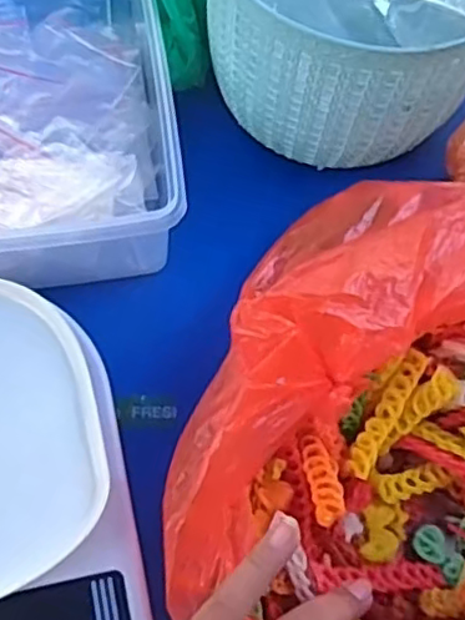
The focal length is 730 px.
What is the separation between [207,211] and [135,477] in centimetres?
17.1

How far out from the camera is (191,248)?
0.45m

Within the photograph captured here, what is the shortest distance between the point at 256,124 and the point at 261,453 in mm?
206

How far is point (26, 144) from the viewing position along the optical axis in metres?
0.43

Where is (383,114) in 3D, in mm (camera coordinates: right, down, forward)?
(80, -106, 395)

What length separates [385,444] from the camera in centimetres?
36.5

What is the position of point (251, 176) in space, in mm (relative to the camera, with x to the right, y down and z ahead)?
(11, -86, 463)

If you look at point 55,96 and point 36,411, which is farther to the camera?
point 55,96

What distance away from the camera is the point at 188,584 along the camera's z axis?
0.32m

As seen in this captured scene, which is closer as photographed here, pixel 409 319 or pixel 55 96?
pixel 409 319

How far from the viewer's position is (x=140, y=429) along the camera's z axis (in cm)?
38.6

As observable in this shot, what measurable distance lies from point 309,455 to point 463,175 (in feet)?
0.65

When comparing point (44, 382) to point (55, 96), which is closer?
point (44, 382)

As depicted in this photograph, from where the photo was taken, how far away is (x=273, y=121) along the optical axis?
42.4 centimetres

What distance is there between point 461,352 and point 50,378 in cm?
19.9

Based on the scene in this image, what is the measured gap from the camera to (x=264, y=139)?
17.55 inches

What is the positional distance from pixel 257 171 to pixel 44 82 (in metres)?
0.15

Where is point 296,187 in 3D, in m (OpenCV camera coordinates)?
(0.039, -0.078, 0.464)

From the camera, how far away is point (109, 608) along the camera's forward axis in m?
0.33

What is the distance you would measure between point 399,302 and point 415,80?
0.12m

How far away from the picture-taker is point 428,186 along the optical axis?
40.8 centimetres
